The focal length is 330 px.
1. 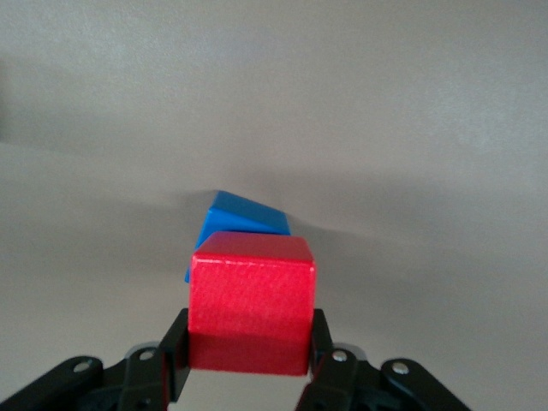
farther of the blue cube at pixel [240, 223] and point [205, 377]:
Point [205, 377]
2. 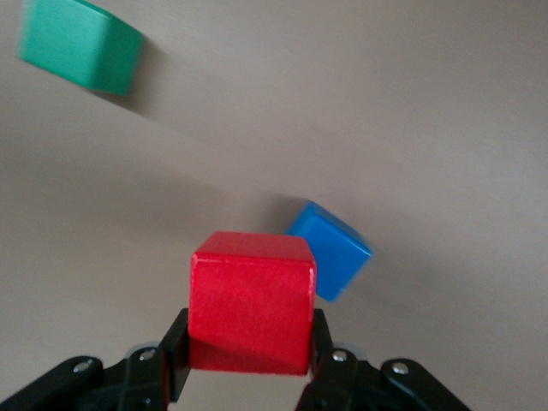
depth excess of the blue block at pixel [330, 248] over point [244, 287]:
95mm
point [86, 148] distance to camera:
266mm
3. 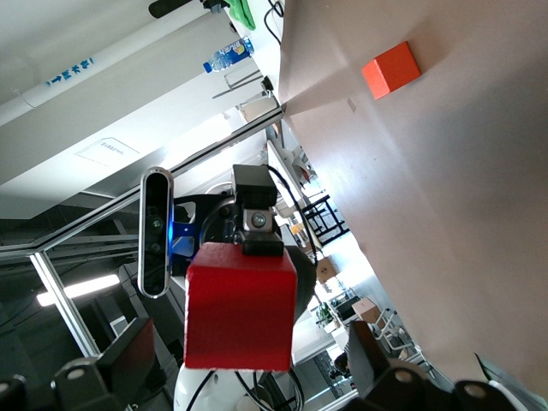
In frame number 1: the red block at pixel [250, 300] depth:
134mm
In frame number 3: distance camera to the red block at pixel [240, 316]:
192mm
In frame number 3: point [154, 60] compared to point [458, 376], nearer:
Point [458, 376]
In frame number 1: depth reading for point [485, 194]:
235mm
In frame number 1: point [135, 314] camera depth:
248mm
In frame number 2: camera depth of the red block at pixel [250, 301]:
134mm
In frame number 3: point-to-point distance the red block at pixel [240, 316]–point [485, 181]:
382mm
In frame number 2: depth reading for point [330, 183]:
267mm
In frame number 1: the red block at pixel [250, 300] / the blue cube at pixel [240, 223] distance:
60mm
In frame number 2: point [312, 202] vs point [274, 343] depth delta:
130mm
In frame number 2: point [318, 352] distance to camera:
120mm
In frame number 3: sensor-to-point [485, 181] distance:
422mm
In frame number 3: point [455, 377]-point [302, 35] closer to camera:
Point [302, 35]
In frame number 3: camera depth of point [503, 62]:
310mm
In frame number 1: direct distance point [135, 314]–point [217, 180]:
121mm
